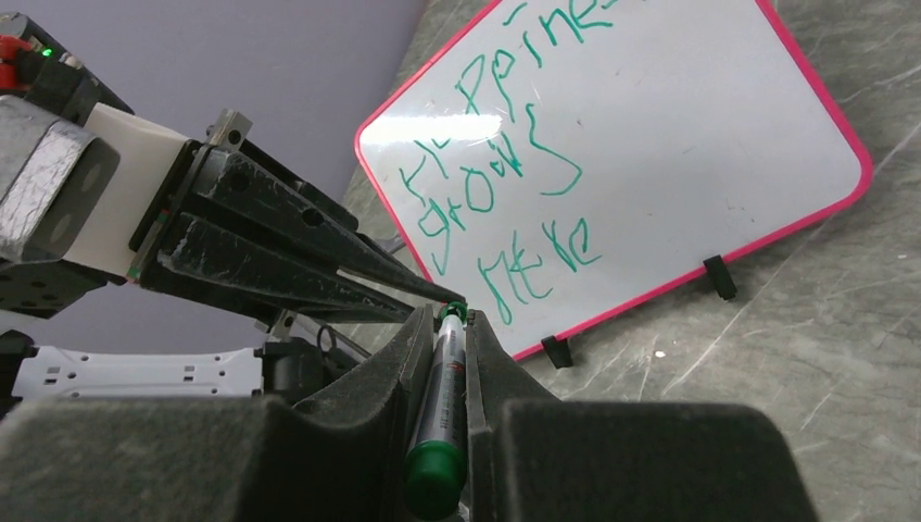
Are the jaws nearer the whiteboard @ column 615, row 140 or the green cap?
the green cap
